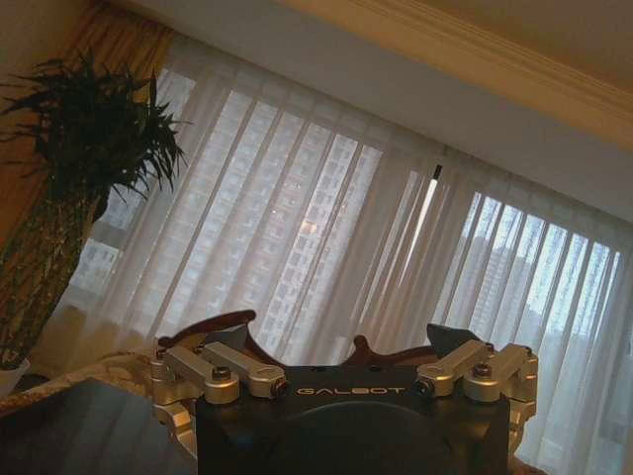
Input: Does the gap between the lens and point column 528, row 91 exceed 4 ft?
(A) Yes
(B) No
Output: A
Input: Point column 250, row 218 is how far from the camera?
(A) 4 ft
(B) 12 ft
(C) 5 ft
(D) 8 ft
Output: D
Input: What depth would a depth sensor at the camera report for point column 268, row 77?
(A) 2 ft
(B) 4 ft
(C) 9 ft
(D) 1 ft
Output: C
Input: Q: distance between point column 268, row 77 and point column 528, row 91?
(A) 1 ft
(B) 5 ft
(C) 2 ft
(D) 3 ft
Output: B
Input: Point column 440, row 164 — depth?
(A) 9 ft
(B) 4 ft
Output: A
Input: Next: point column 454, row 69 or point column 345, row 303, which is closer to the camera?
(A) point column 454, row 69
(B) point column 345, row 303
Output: A
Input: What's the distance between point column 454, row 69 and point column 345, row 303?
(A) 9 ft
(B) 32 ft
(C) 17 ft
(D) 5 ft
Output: D
